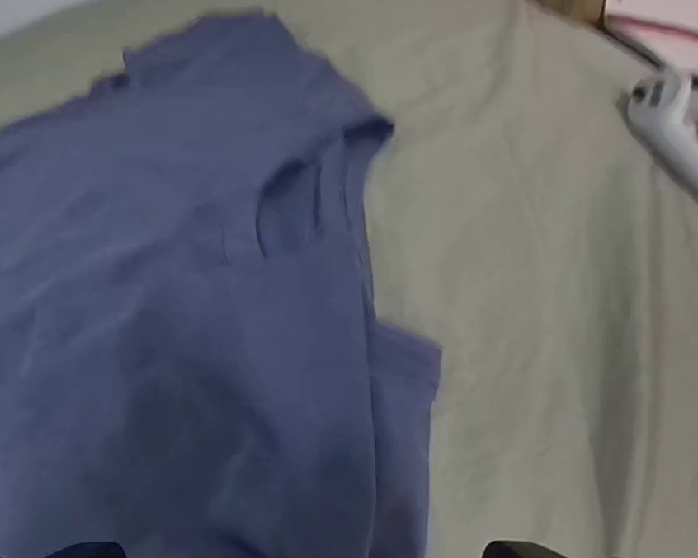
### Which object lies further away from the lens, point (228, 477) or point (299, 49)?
Point (299, 49) is further away.

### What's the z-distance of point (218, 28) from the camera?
Roughly 48.7 cm from the viewpoint.

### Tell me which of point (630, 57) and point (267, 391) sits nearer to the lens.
Going with point (267, 391).

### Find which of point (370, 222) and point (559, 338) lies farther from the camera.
Point (370, 222), it's more distant.

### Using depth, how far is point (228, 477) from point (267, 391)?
They're about 3.9 cm apart.

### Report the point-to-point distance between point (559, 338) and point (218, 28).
Roughly 49.1 cm.

